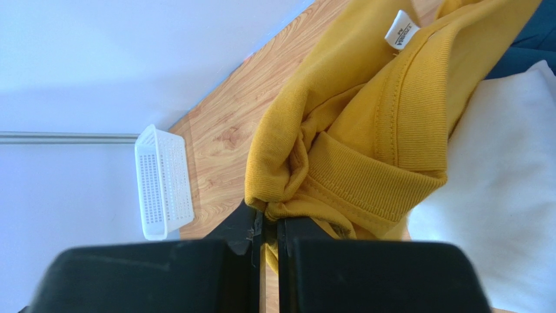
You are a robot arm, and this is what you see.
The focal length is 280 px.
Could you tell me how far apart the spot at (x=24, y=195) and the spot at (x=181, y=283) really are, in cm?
107 cm
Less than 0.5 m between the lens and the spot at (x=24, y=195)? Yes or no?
no
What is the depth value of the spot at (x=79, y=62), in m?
0.56 m
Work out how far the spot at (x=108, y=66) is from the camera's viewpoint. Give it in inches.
23 in
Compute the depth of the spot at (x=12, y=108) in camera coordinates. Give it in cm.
68 cm
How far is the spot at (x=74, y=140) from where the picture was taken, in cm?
92 cm
